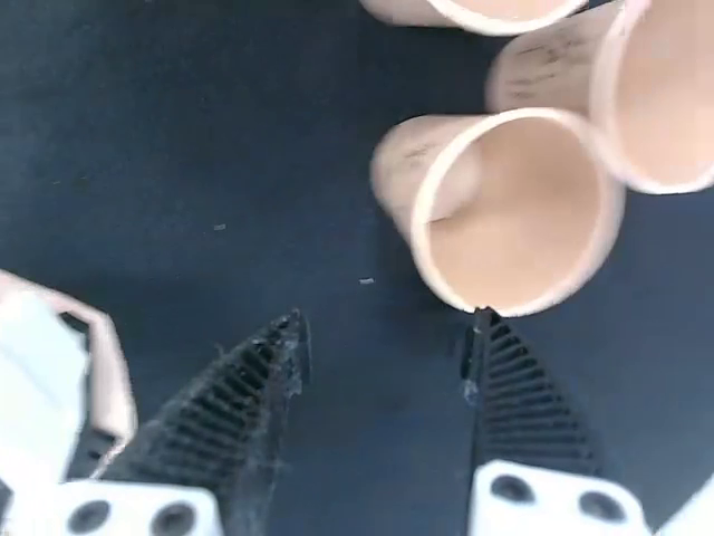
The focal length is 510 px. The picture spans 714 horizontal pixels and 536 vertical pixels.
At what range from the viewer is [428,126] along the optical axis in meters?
0.205

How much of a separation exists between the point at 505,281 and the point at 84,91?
184 millimetres

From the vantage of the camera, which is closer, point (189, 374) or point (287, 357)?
point (287, 357)

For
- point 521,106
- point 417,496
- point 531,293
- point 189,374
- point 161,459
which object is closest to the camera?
point 161,459

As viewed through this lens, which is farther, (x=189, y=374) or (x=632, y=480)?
(x=632, y=480)

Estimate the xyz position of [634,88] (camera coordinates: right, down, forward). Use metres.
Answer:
(0.127, -0.077, 0.228)

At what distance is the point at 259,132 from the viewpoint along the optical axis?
0.222 metres

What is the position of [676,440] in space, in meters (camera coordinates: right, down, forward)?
(0.234, 0.128, 0.365)

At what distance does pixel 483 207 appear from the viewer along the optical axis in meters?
0.246

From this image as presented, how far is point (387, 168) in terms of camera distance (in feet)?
0.732

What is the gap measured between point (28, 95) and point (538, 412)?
211 millimetres

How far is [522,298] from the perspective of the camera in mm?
192

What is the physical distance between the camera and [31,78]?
19.5 cm

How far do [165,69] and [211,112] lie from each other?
0.023 metres

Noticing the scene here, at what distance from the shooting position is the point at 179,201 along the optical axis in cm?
22.5

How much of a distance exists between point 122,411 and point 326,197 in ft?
0.492

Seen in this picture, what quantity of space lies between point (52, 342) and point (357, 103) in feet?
0.509

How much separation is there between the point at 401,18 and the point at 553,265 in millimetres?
119

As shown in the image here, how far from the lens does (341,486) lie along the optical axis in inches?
12.13

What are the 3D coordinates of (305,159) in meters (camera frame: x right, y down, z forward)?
(-0.021, -0.047, 0.231)

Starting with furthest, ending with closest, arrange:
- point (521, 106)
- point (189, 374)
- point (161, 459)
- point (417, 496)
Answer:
point (417, 496), point (189, 374), point (521, 106), point (161, 459)

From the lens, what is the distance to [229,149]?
0.727 feet
